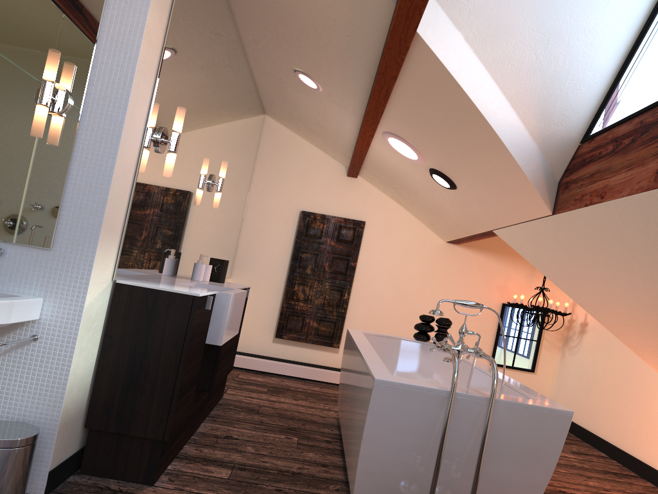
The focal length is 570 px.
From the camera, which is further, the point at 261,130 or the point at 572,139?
the point at 261,130

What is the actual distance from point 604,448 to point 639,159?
9.99ft

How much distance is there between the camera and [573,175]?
9.73 feet

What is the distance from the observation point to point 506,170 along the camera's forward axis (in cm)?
305

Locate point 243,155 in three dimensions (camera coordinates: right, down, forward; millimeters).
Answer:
(-742, -997, 4964)

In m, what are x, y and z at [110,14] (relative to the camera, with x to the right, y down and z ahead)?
(-0.86, -1.01, 2.25)

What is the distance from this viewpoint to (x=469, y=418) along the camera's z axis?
2265 mm

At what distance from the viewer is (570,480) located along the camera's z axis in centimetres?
365

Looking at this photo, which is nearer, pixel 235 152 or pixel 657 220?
pixel 657 220

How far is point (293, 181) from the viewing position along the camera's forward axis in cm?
570

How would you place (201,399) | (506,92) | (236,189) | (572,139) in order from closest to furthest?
1. (506,92)
2. (572,139)
3. (201,399)
4. (236,189)

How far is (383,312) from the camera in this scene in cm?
569

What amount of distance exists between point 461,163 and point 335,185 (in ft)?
7.81

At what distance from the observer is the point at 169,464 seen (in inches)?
108

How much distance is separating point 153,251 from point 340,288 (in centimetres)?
294

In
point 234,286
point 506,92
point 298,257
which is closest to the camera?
point 506,92

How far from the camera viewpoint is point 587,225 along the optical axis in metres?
2.80

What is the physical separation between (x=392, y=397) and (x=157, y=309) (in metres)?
1.06

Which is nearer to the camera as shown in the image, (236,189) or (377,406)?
(377,406)

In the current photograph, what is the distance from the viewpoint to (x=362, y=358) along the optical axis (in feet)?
9.43

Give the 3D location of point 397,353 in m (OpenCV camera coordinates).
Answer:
(0.52, 0.63, 4.29)

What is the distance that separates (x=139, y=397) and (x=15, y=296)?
0.66 m

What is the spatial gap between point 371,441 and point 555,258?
1.75m
